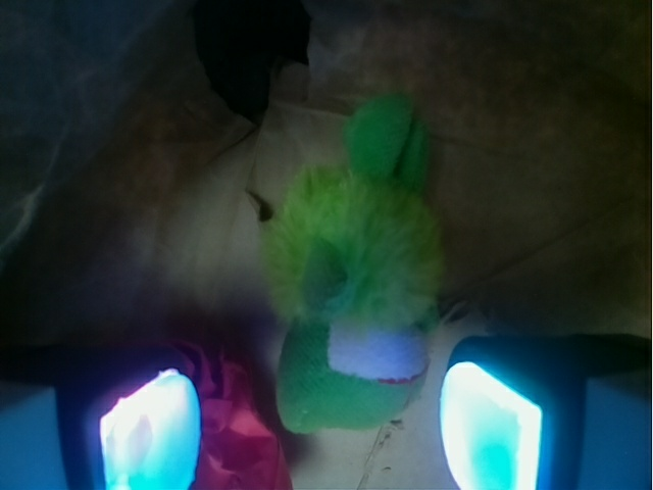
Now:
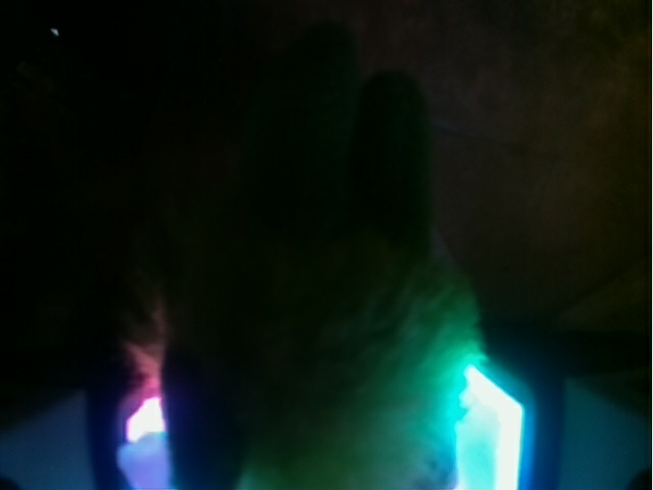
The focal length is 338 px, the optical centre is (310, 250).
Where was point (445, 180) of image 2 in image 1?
[454, 170]
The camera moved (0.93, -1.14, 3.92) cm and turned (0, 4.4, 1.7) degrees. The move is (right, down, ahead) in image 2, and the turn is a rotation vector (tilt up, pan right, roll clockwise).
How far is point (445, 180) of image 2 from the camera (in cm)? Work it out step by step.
In image 1: (454, 170)
Lens distortion: small
With the camera's turn undone = (454, 170) rotated by (0, -4.4, -1.7) degrees = (422, 169)
Disparity in x = 422 - 445 = -23 px
Pixels from centre = 422 - 310 = 112 px
Depth = (focal length * move right - pixels from centre * move ahead) / disparity = (338 * 0.93 - 112 * 3.92) / (-23) = (314.34 - 439.04) / (-23) = -124.7 / (-23) = 5.4 cm
